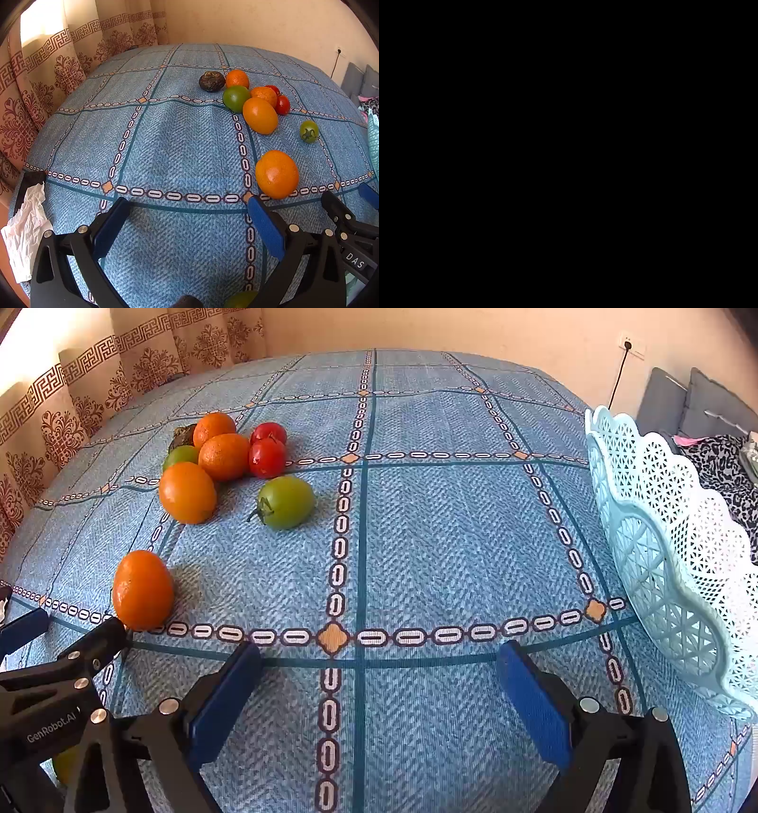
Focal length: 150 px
Is it the blue patterned bench near [166, 142] or pixel [135, 216] that's farther from the camera? Answer in a sentence.
=> Of the two, the blue patterned bench near [166, 142] and pixel [135, 216], the farther is the blue patterned bench near [166, 142].
How far away does pixel [282, 167] sit from the point where this was shot? Round it. Answer in a sentence.
=> From where the picture was taken, pixel [282, 167] is about 9 cm away.
Tell me the distance from the viewpoint to pixel [199, 84]. Round it. Answer in a sentence.
=> Pixel [199, 84] appears at a camera distance of 20 cm.
